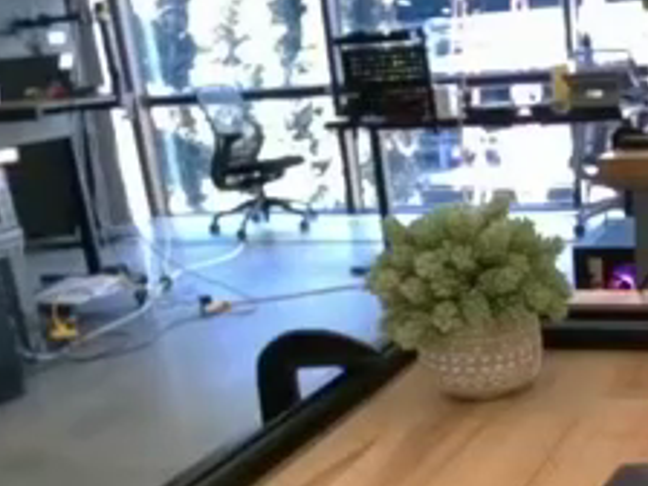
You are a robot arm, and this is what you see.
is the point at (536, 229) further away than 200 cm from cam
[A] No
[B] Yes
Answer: A
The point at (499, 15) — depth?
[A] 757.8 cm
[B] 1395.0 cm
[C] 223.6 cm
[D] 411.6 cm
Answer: D
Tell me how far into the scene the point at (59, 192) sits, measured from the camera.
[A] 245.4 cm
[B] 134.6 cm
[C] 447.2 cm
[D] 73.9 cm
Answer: C
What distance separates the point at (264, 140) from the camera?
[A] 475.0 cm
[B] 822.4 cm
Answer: A
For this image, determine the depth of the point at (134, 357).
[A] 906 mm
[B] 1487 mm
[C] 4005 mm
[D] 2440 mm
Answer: C
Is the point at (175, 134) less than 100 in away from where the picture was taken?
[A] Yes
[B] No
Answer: B
